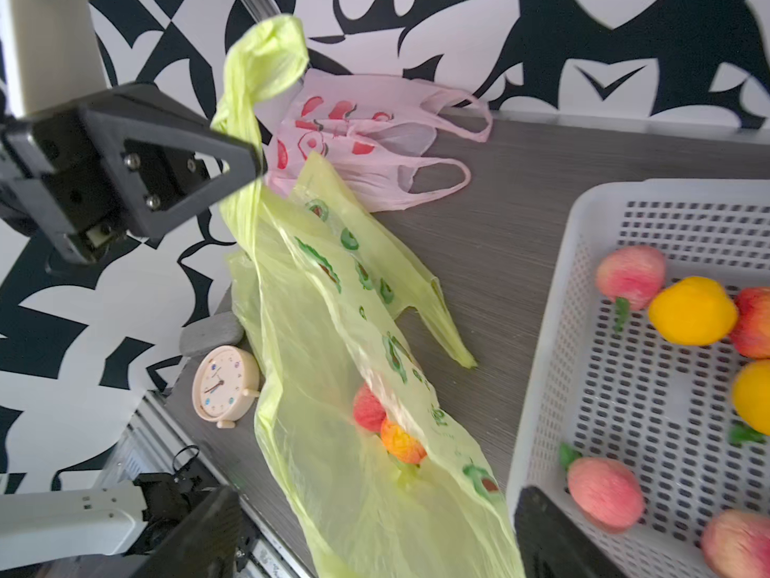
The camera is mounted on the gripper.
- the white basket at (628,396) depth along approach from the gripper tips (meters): 0.25
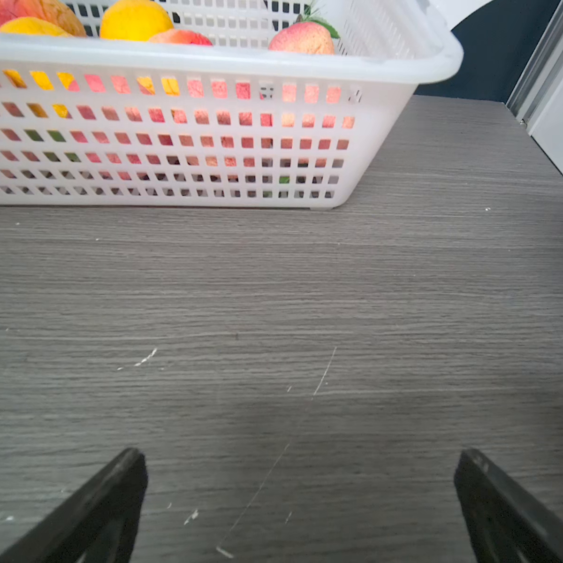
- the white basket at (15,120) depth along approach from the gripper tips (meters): 0.11
